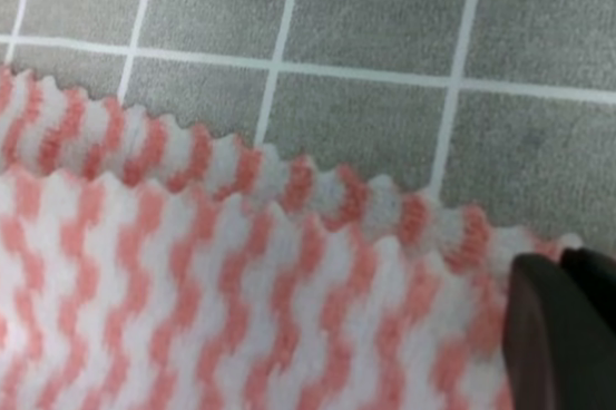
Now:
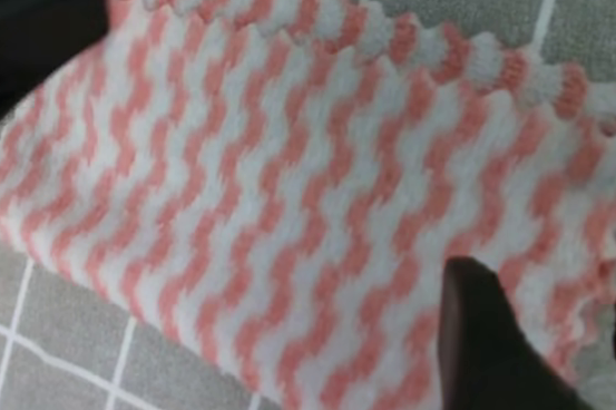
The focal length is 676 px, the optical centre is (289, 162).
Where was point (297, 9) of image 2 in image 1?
[190, 154]
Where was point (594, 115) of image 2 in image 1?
[498, 265]
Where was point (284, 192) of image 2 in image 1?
[175, 360]
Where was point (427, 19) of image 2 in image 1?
[323, 162]
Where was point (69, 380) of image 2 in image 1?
out of view
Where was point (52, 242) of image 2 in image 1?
out of view
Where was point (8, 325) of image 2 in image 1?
out of view
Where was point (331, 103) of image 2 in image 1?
[224, 255]
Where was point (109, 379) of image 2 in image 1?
out of view
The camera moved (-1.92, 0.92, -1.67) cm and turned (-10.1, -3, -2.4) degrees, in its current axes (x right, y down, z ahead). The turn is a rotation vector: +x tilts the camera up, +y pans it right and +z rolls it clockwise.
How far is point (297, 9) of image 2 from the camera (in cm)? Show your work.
In image 1: (190, 154)
Lens distortion: small
Corrected for the turn = (190, 154) rotated by (10.1, 3, 2.4) degrees = (227, 30)
Parallax in x = 227 − 297 = -70 px
Pixels from centre = 227 − 289 = -62 px
Depth = (focal length × move right − pixels from centre × move ahead) ÷ parallax = (676 × (-1.92) − (-62) × (-1.67)) ÷ (-70) = (-1297.92 − 103.54) ÷ (-70) = -1401.46 ÷ (-70) = 20.0 cm
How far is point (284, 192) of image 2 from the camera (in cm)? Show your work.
In image 1: (175, 360)
Lens distortion: small
Corrected for the turn = (175, 360) rotated by (10.1, 3, 2.4) degrees = (209, 231)
Parallax in x = 209 − 284 = -75 px
Pixels from centre = 209 − 289 = -80 px
Depth = (focal length × move right − pixels from centre × move ahead) ÷ parallax = (676 × (-1.92) − (-80) × (-1.67)) ÷ (-75) = (-1297.92 − 133.6) ÷ (-75) = -1431.52 ÷ (-75) = 19.1 cm
